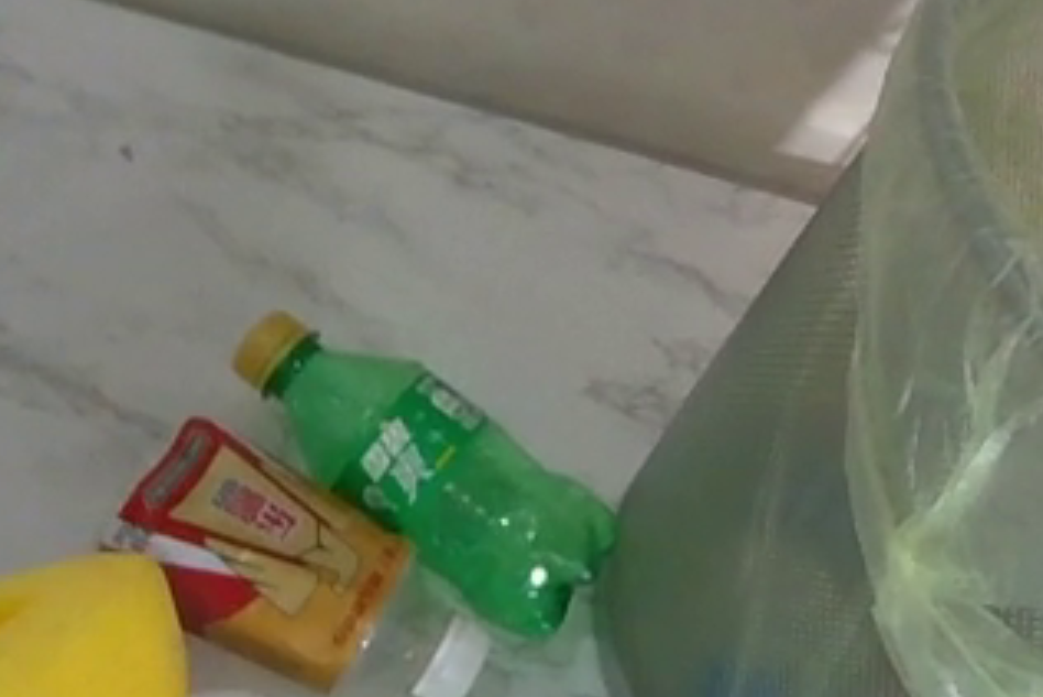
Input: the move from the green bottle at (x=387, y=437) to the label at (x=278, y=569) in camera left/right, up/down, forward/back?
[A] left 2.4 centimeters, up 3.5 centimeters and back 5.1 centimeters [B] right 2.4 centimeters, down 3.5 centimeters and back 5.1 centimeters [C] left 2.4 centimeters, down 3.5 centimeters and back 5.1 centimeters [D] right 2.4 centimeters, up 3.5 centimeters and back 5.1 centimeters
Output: [C]
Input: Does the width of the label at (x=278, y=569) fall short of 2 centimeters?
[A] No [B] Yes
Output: [A]
